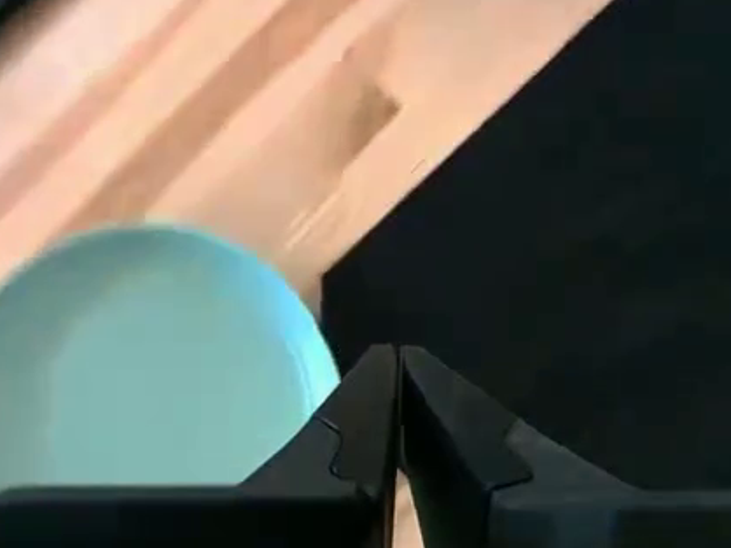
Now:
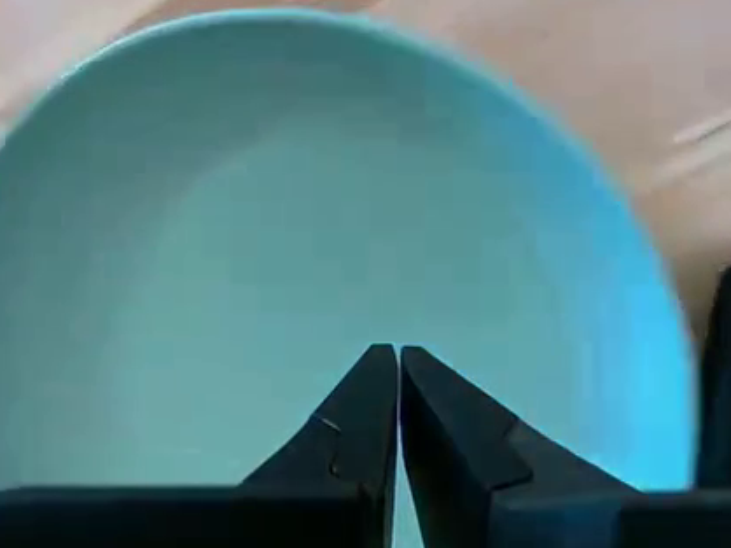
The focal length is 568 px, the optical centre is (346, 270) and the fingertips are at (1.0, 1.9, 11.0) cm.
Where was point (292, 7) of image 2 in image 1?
[114, 217]
